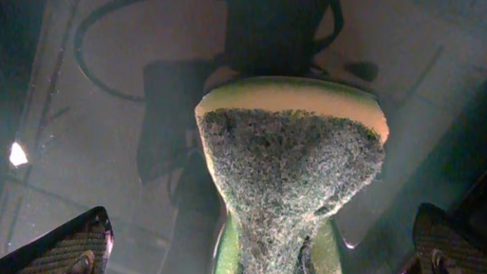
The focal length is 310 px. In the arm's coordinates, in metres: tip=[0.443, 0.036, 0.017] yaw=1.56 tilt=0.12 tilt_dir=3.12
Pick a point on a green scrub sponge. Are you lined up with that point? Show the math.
Green scrub sponge: at (288, 160)
Spot straight below the gripper: (261, 222)
Error right in the image ≈ 0.007 m
Error up in the image ≈ 0.024 m
Image right, in the arm's axes = (cos(yaw), sin(yaw)) = (cos(1.56), sin(1.56)) = (0.011, 1.000)
Image up, in the arm's axes = (-sin(yaw), cos(yaw)) = (-1.000, 0.011)
Move = error right × image right + error up × image up = 0.007 × (0.011, 1.000) + 0.024 × (-1.000, 0.011) = (-0.024, 0.007) m
Goal = tip + move = (0.443, 0.036) + (-0.024, 0.007) = (0.419, 0.043) m
Length of the move = √((-0.024)² + 0.007²) = 0.025 m
Lined up (within 0.02 m)? 0.025 ≥ 0.02, so no
